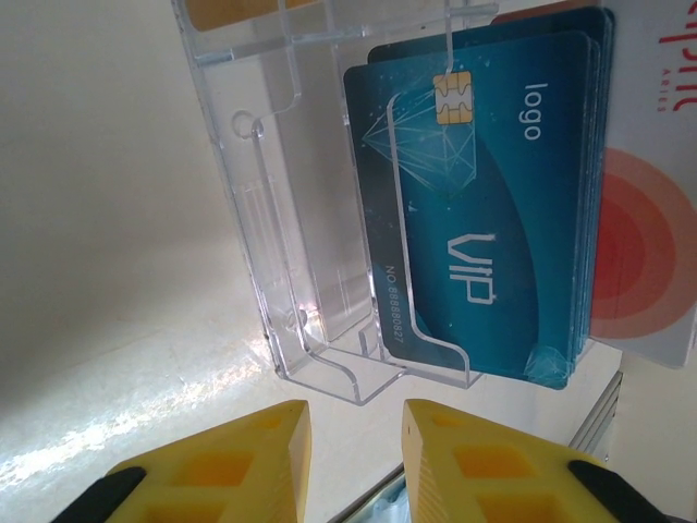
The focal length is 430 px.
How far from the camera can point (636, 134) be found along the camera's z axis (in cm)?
8.8

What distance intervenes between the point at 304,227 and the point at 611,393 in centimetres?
66.3

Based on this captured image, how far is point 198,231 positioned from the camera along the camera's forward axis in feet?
0.358

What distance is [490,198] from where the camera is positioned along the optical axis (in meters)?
0.092

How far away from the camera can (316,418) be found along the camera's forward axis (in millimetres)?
157

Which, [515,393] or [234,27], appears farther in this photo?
[515,393]

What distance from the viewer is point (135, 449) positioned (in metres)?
0.108

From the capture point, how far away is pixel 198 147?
0.343 ft

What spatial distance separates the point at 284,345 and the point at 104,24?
0.095 meters

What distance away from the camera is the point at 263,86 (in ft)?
0.369

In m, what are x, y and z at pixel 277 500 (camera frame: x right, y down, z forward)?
(-0.010, 0.034, 0.060)

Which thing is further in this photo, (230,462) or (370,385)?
(370,385)

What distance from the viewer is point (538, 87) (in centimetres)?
8.0

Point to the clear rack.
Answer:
[283,218]

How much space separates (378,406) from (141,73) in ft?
0.496

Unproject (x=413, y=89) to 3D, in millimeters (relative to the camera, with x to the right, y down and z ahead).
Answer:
(14, -37, 92)

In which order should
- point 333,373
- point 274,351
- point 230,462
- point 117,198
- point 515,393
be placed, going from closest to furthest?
point 230,462
point 117,198
point 274,351
point 333,373
point 515,393

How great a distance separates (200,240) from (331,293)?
0.052 meters
